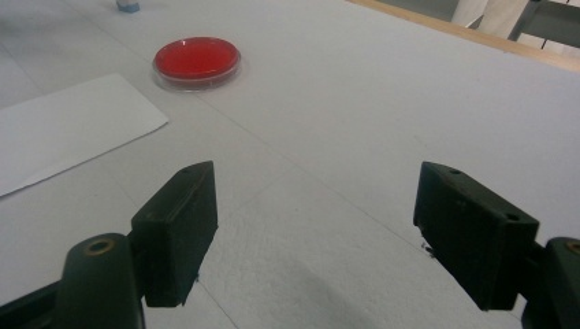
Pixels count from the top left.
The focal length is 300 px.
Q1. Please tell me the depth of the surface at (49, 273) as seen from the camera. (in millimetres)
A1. Maybe 145 mm.

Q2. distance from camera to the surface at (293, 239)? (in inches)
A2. 6.4 in.

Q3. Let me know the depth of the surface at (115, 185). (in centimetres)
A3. Depth: 18.5 cm.

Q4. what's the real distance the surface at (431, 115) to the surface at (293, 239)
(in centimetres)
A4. Roughly 16.3 cm.

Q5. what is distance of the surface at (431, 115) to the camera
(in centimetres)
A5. About 24.4 cm from the camera.

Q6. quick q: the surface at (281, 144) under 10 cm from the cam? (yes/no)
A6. No

